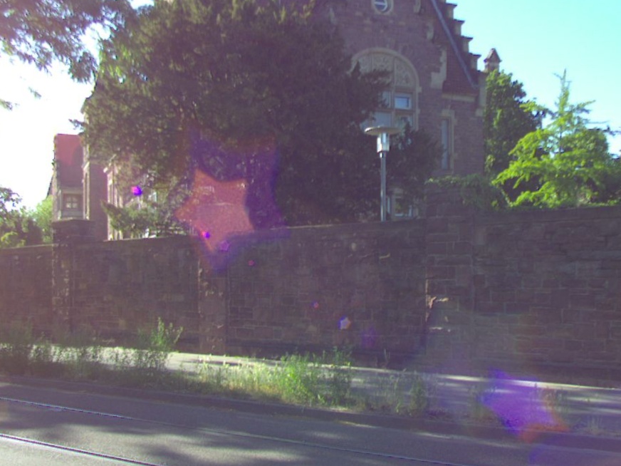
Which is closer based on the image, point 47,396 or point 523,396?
point 523,396

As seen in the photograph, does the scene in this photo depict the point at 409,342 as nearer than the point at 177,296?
Yes

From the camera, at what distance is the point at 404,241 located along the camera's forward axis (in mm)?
11083

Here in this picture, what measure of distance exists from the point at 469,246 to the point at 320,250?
2.68 m

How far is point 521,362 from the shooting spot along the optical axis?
388 inches

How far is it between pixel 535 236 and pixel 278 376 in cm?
418

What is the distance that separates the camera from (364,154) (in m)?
18.3

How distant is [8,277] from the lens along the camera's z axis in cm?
1750

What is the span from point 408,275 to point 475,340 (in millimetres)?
1425

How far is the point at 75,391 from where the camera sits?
10001mm

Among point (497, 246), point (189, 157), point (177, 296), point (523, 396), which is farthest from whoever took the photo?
point (189, 157)

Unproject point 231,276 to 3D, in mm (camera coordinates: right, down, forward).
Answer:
(-1480, 782, 13113)

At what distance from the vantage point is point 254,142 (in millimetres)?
16955

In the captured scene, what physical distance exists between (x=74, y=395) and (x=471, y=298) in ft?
19.0

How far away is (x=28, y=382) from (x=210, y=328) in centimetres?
358

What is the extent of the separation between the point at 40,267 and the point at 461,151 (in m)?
26.5

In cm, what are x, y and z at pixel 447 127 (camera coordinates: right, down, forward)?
(719, -541, 3833)

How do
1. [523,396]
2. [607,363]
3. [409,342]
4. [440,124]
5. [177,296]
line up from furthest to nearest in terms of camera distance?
[440,124], [177,296], [409,342], [607,363], [523,396]

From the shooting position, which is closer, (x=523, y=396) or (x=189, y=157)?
(x=523, y=396)

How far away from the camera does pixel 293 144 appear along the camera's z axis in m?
17.3

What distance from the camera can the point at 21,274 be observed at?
17166mm

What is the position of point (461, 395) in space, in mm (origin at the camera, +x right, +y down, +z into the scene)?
(1843, 1931, 8704)

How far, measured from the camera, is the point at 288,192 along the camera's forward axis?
19.0m
